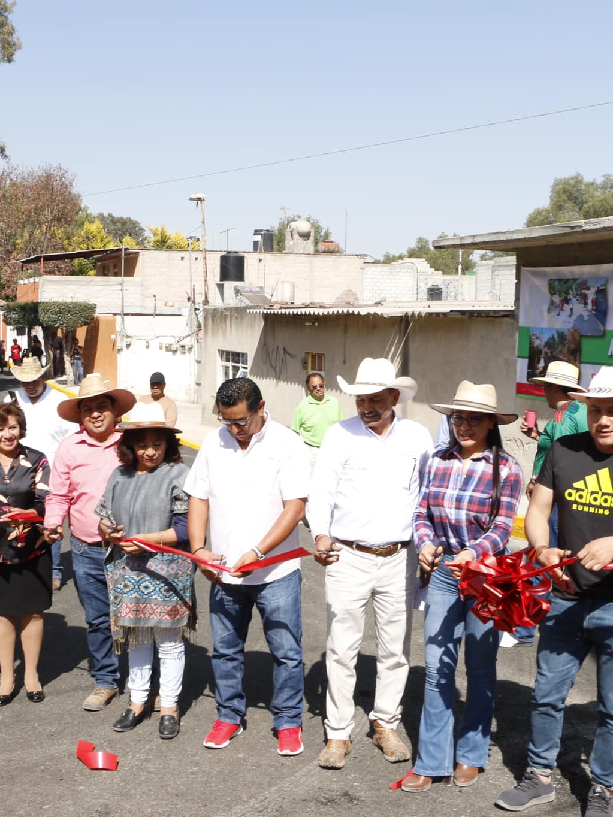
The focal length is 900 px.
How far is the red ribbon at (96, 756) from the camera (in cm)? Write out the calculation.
Edge pixels: (76, 748), (117, 768)
Real size ≈ 23.9 cm
Size in pixels = √((117 − 76)² + (768 − 748)²) = 46 px
Distance from the camera = focal length × real size / size in pixels = 900 × 23.9 / 46 = 467.6 cm
